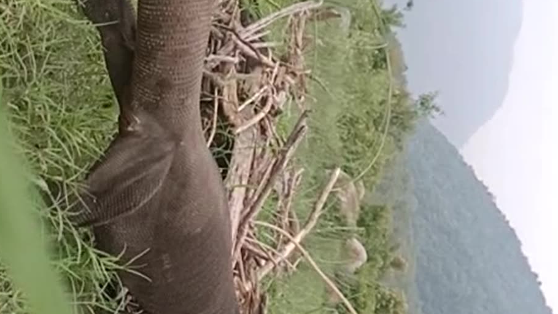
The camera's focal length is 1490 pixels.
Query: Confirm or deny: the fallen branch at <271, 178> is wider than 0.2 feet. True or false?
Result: False.
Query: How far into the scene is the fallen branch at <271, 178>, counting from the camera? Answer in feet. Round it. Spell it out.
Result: Ten feet.
